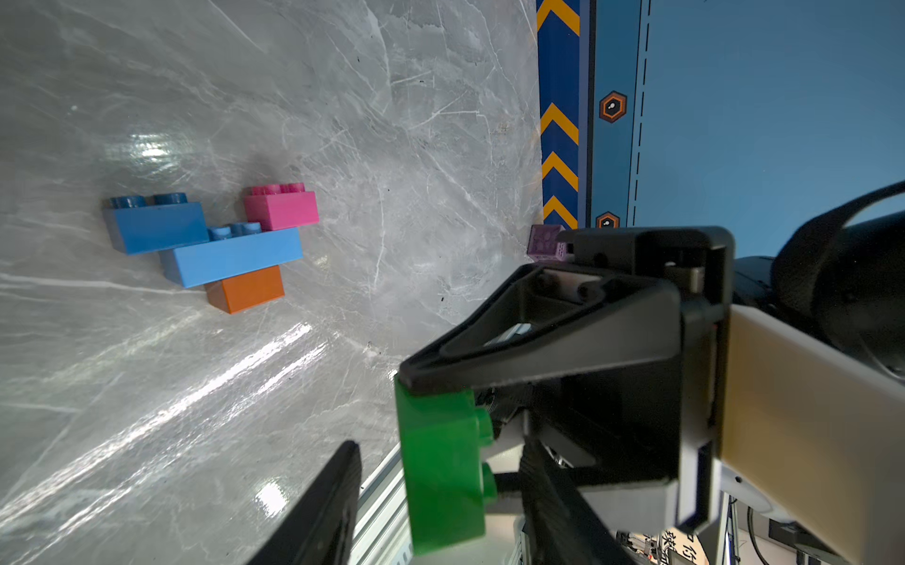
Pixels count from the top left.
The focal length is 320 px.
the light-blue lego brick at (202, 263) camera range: 162 mm.
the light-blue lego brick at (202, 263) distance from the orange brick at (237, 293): 22 mm.
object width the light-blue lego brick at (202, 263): 19 mm.
